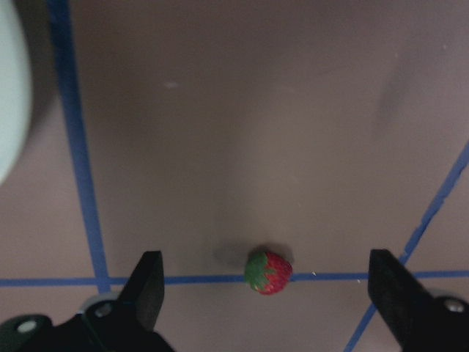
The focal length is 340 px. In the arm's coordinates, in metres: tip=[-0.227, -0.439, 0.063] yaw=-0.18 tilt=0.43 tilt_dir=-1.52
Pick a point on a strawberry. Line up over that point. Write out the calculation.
Strawberry: at (267, 273)
Going straight down, the gripper lands at: (249, 174)
Gap right in the image ≈ 0.010 m
Gap up in the image ≈ -0.071 m
Image right, in the arm's axes = (cos(yaw), sin(yaw)) = (cos(-0.18), sin(-0.18)) = (0.984, -0.179)
Image up, in the arm's axes = (-sin(yaw), cos(yaw)) = (0.179, 0.984)
Move = gap right · image right + gap up · image up = 0.010 · (0.984, -0.179) + (-0.071) · (0.179, 0.984) = (-0.003, -0.072) m
Target = tip + move = (-0.227, -0.439) + (-0.003, -0.072) = (-0.230, -0.511) m
Distance to move = √((-0.003)² + (-0.072)²) = 0.072 m
Lined up before the move (within 0.02 m)? 0.072 ≥ 0.02, so no
